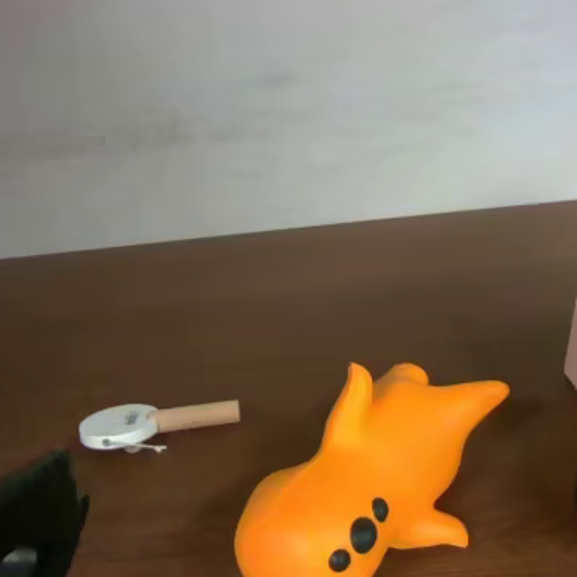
Consider two statements: the orange toy seen at (342, 507) is to the right of the tan wooden handle seen at (213, 414), and the orange toy seen at (342, 507) is to the left of the tan wooden handle seen at (213, 414). Which statement fails, the first claim or the second claim? Return JSON. -> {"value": "the second claim"}
Turning the photo 90 degrees so its left edge becomes the bottom, would the tan wooden handle seen at (213, 414) be above or below the gripper? Return JSON. -> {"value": "below"}
